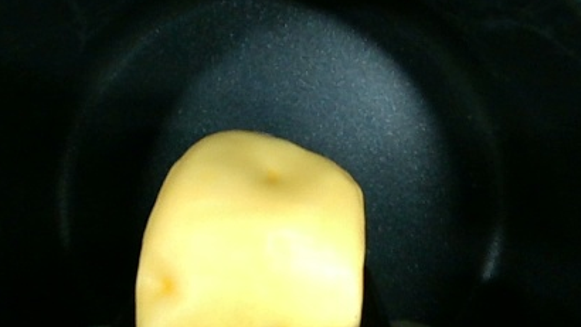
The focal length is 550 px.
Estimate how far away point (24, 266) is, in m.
0.160
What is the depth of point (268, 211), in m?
0.123
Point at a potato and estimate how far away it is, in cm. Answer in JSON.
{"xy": [248, 276], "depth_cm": 11.8}
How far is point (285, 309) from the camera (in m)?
0.117
